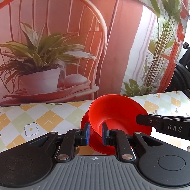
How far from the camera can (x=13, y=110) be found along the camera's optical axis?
273mm

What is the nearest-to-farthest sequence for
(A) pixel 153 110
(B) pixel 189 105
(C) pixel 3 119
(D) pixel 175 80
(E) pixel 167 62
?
1. (C) pixel 3 119
2. (A) pixel 153 110
3. (B) pixel 189 105
4. (E) pixel 167 62
5. (D) pixel 175 80

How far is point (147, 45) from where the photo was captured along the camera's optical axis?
1.274 ft

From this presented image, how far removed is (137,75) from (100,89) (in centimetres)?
19.2

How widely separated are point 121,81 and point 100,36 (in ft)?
0.768

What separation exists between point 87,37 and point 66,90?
0.678ft

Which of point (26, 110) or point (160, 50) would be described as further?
point (160, 50)

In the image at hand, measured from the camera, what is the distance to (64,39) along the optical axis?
26.7 centimetres

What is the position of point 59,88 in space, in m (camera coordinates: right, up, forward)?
(-0.128, 0.023, 0.378)

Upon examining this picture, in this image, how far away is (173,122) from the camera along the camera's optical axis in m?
0.099

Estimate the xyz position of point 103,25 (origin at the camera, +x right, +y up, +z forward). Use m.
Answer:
(0.023, 0.204, 0.273)

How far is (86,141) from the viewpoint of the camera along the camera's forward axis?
100mm

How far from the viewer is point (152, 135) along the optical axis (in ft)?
0.845

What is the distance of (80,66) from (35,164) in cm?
34.2

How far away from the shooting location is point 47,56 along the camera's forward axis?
0.285m

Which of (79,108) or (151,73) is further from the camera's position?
(151,73)

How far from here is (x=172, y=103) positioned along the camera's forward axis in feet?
1.221
